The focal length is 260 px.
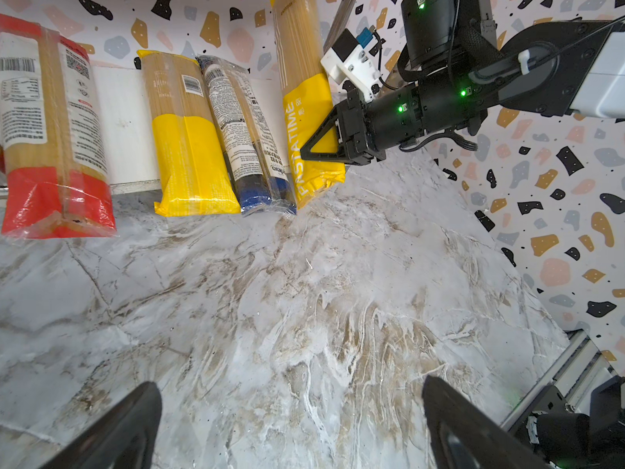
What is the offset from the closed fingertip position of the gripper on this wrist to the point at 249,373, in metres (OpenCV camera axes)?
(-0.066, 0.097, 0.204)

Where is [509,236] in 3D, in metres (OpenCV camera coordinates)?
(0.480, 0.007, 0.684)

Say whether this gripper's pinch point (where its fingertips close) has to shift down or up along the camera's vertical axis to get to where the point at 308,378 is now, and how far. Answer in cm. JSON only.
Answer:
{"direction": "down", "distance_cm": 11.2}

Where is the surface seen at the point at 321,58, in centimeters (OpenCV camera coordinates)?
(1.0, -22.6, 37.5)

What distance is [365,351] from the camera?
0.368 metres

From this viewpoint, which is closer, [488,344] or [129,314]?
[129,314]

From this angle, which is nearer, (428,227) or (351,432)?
(351,432)

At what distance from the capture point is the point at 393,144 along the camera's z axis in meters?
0.326

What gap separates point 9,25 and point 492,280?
0.821 m

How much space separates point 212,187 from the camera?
0.294m

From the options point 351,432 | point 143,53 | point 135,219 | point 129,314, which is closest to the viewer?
point 129,314

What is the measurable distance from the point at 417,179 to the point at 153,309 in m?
0.595

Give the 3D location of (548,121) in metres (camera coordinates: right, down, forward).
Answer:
(0.491, -0.220, 0.602)

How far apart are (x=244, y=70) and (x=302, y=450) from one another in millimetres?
517

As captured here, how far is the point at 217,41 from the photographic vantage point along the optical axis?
517 mm

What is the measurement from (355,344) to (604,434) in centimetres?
29.1

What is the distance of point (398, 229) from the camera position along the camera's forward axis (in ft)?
1.740

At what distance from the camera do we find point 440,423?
0.279 feet

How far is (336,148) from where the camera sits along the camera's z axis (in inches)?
13.99

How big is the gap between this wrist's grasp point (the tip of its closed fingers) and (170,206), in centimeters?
24.5

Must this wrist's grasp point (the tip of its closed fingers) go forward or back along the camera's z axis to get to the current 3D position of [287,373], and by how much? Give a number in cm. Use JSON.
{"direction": "forward", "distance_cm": 22.1}

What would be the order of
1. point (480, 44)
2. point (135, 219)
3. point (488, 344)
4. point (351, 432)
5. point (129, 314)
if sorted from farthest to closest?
point (488, 344) → point (135, 219) → point (351, 432) → point (129, 314) → point (480, 44)

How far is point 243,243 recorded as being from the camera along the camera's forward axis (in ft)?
1.239

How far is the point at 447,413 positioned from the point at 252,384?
26.1cm

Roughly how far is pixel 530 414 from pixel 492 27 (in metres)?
0.490

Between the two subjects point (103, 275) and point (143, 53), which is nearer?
point (103, 275)

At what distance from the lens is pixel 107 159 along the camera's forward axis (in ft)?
0.943
